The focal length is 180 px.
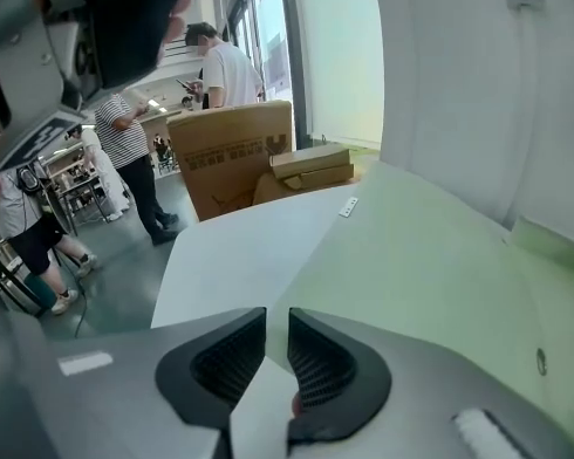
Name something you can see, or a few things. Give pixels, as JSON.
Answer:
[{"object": "pale green translucent plastic folder", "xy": [451, 278]}]

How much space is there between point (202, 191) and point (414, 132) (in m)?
0.729

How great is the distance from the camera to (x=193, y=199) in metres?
0.644

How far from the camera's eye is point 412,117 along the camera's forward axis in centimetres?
35.8

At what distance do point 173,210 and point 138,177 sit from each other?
1019 mm

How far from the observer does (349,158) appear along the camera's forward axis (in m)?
0.519

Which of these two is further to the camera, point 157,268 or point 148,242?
point 148,242

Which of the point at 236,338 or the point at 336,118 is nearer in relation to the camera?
the point at 236,338

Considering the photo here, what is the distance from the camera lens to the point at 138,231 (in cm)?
174.5

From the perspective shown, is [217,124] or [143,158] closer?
[217,124]

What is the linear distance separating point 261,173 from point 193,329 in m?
0.707

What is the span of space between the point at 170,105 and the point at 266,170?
4795 mm

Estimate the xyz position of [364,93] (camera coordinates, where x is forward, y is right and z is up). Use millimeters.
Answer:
(743, 416, 707)

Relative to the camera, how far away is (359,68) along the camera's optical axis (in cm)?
69.3

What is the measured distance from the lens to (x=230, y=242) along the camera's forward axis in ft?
0.925

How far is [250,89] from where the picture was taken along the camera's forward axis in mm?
1070

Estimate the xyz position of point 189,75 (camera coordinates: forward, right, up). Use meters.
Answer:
(3.094, -2.368, 3.773)

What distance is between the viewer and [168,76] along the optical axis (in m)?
2.883
